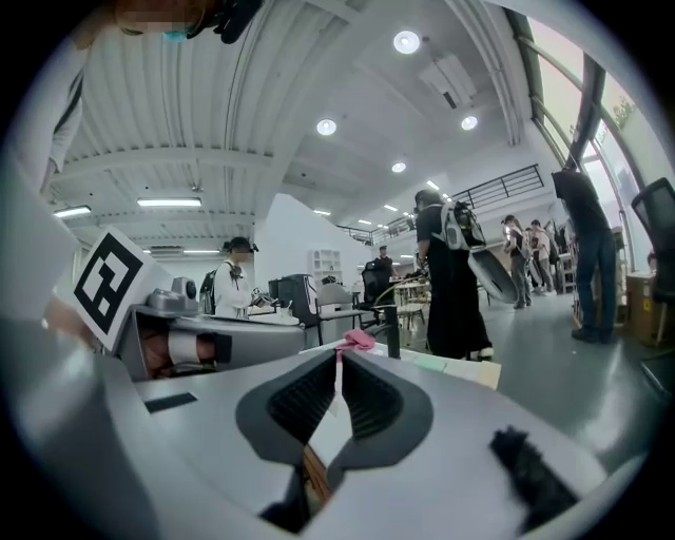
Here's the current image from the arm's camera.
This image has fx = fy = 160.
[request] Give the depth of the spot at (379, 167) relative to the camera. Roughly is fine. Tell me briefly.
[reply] The estimated depth of the spot at (379, 167) from the camera is 589 cm.
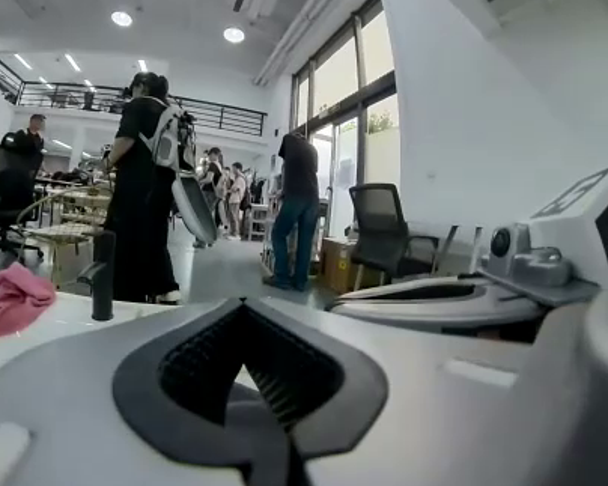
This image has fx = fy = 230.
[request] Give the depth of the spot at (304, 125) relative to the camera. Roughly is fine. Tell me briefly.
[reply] The estimated depth of the spot at (304, 125) from the camera is 467 cm.
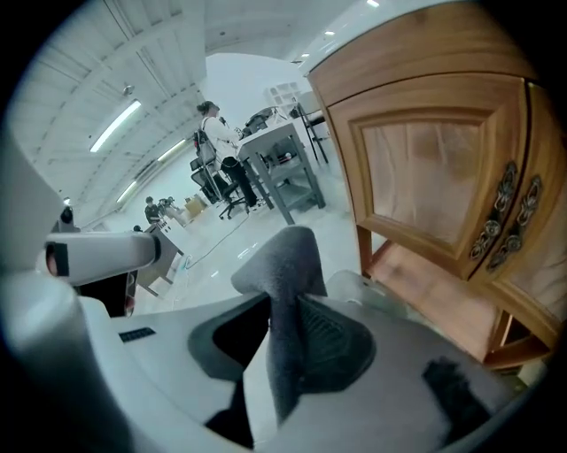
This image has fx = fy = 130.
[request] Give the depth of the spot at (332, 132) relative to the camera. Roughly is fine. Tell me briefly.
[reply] The estimated depth of the spot at (332, 132) from the camera is 21 cm.
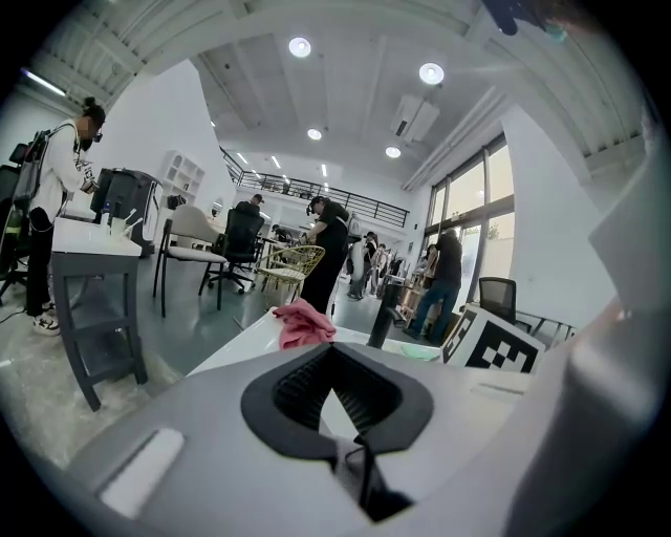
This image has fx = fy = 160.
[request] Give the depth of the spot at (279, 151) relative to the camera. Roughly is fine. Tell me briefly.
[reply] The estimated depth of the spot at (279, 151) from the camera is 571 cm.
